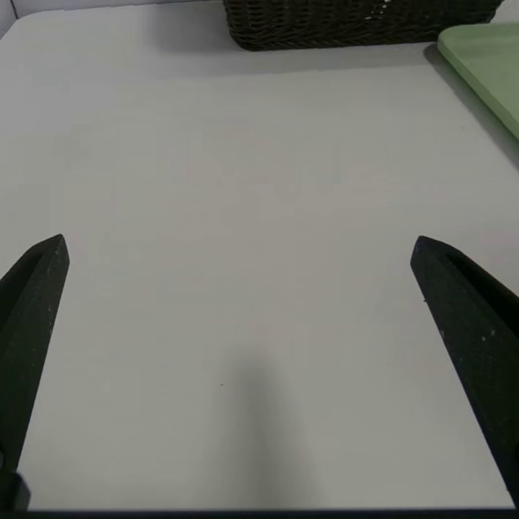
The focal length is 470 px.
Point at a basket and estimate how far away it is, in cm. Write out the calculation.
Pixel: (271, 24)
Endpoints: (228, 25), (458, 25)
Span in pixels = 458 - 228 = 230 px
Real span ≈ 21.0 cm
Depth = focal length · real span / span in pixels = 470 · 21.0 / 230 = 42.9 cm
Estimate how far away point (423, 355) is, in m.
0.200
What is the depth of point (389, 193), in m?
0.279
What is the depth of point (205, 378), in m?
0.199
